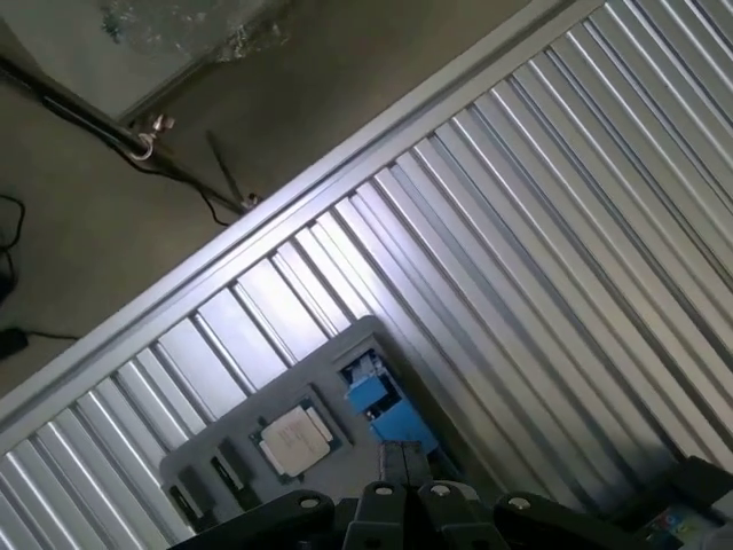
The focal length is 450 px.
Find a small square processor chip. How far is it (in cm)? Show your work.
Pixel: (296, 437)
Edges: (269, 460), (323, 422)
Size in the image = √((323 - 269)² + (460 - 422)²) = 66 px
Actual size ≈ 4.9 cm
Distance = focal length × actual size / size in the image = 450 × 4.9 / 66 = 33.4 cm
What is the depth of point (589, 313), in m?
0.356
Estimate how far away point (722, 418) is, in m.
0.352
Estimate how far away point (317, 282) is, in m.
0.359
